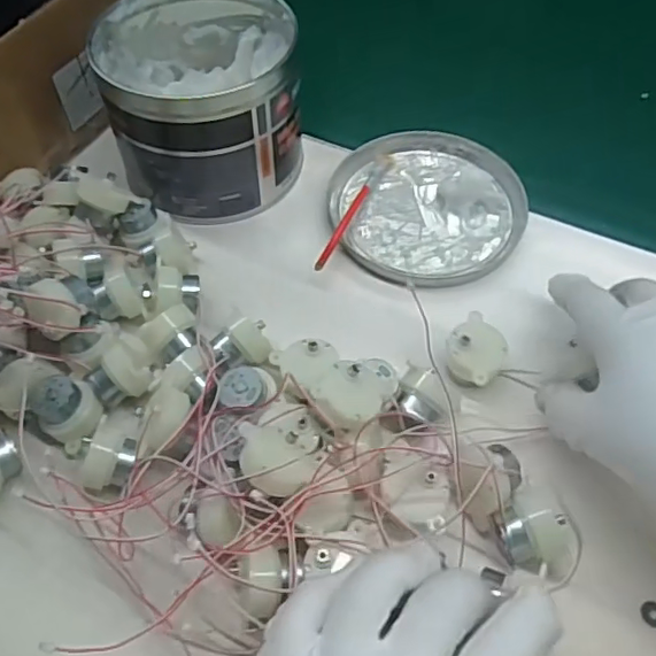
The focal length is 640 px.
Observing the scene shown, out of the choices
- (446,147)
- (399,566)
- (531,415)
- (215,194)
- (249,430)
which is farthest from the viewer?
(446,147)

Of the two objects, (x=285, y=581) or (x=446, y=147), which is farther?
(x=446, y=147)

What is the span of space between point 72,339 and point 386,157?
0.249 m

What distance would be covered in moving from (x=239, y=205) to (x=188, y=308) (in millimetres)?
94

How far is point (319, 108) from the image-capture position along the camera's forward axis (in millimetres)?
1135

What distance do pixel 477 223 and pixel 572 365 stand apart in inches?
4.79

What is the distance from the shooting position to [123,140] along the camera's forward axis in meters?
0.409

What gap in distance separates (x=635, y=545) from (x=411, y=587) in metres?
0.130

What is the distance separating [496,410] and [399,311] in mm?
83

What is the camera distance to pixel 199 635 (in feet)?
0.961

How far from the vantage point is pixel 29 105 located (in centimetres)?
41.2

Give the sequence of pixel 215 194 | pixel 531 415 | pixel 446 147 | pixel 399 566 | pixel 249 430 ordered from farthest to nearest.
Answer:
pixel 446 147 > pixel 215 194 > pixel 531 415 > pixel 249 430 > pixel 399 566

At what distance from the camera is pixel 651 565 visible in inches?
12.39

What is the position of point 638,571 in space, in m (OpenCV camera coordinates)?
(0.146, 0.114, 0.313)

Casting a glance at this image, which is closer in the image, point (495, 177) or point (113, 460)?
point (113, 460)

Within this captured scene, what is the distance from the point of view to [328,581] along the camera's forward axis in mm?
266

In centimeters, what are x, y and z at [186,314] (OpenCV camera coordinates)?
(-8.1, -0.8, 36.6)

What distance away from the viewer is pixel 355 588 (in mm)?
259

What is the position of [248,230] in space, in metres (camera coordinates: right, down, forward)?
(-0.054, -0.067, 0.434)

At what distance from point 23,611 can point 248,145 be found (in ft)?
0.918

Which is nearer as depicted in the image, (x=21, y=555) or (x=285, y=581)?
(x=285, y=581)

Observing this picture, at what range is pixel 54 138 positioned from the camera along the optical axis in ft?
1.456

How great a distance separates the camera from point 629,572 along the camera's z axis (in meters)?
0.312
